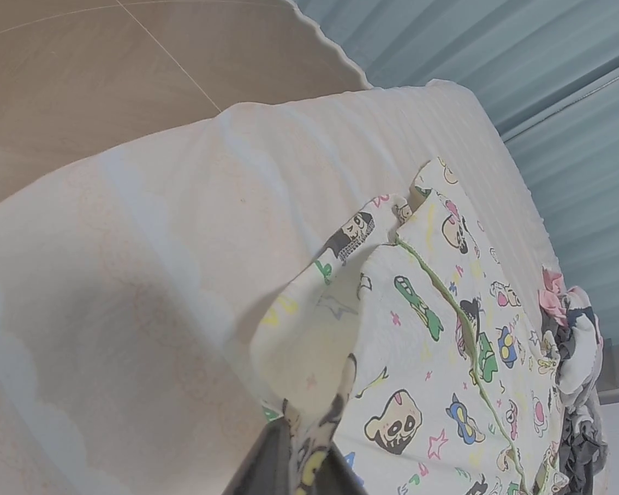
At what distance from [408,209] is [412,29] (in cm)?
149.9

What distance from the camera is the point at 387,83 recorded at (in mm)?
1428

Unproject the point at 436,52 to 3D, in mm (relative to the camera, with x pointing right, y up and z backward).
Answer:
(632, 970, -1198)

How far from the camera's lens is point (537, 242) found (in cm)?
75.1

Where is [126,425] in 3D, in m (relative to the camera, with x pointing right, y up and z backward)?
(-0.066, -0.063, -0.078)

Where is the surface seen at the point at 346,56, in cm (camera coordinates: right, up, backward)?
(21.8, 109.2, -146.1)

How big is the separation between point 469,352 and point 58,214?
0.298 metres

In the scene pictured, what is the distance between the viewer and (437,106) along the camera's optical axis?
0.537 meters

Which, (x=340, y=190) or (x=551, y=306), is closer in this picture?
(x=340, y=190)

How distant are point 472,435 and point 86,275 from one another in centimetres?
28.7

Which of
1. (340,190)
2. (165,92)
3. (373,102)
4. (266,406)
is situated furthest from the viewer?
(165,92)

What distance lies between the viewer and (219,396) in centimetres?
10.3

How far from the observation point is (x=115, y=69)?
0.604 meters

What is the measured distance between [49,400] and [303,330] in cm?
11.0

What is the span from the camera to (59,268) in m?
0.088

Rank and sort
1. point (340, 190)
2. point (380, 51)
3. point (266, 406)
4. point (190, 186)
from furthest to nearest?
point (380, 51) → point (340, 190) → point (190, 186) → point (266, 406)

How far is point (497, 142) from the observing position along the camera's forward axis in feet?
2.954

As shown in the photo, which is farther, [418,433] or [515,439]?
[515,439]

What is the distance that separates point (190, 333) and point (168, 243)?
0.041m

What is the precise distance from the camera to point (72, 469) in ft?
0.199

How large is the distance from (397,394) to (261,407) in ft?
0.264

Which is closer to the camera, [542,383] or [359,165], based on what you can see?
[359,165]

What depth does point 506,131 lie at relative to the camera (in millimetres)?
1190
